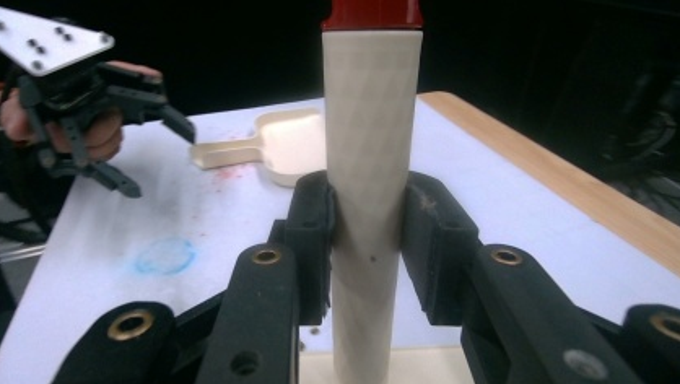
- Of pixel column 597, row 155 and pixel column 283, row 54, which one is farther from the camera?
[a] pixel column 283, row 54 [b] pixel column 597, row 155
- [b] pixel column 597, row 155
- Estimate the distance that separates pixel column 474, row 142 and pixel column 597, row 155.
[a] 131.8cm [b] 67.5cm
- [a] 131.8cm
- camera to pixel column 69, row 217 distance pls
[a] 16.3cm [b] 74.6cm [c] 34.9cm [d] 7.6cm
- [c] 34.9cm
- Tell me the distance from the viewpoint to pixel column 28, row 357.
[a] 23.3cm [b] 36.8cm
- [a] 23.3cm
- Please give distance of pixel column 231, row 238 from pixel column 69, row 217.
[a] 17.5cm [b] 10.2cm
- [a] 17.5cm
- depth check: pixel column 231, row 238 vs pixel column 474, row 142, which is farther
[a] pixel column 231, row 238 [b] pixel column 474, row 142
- [b] pixel column 474, row 142
